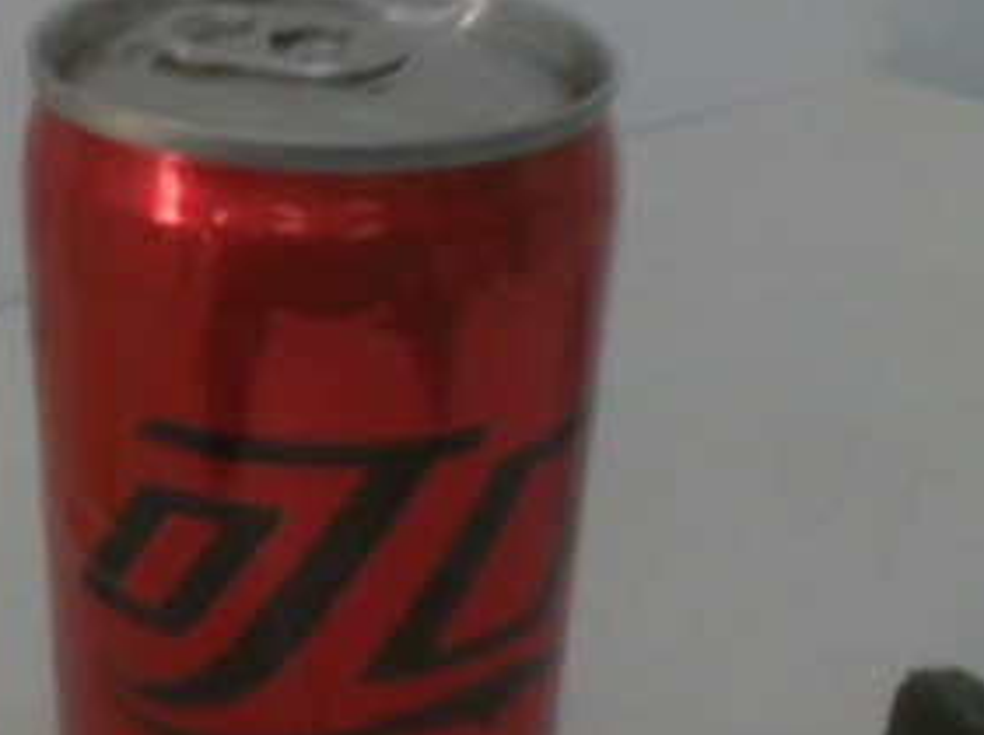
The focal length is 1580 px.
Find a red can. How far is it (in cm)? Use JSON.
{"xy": [320, 141], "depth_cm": 14.1}
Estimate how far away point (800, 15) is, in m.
0.619
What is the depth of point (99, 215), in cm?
14.7
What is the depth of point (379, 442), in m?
0.149
